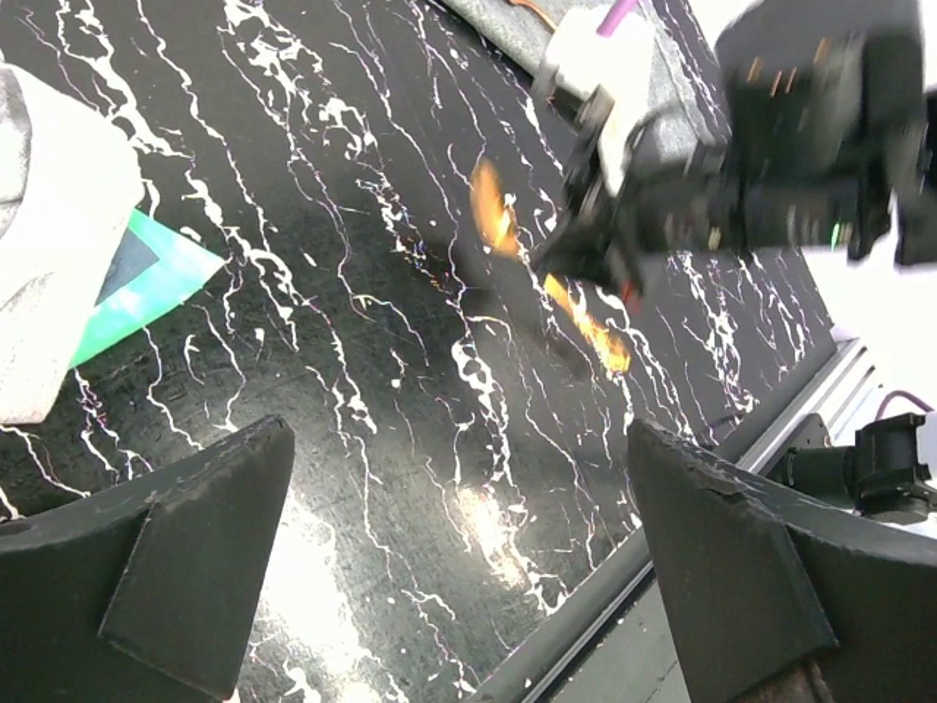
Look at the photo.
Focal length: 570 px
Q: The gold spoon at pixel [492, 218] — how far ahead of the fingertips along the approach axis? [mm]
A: 274
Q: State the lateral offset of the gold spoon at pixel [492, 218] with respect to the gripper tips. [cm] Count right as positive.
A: 1.7
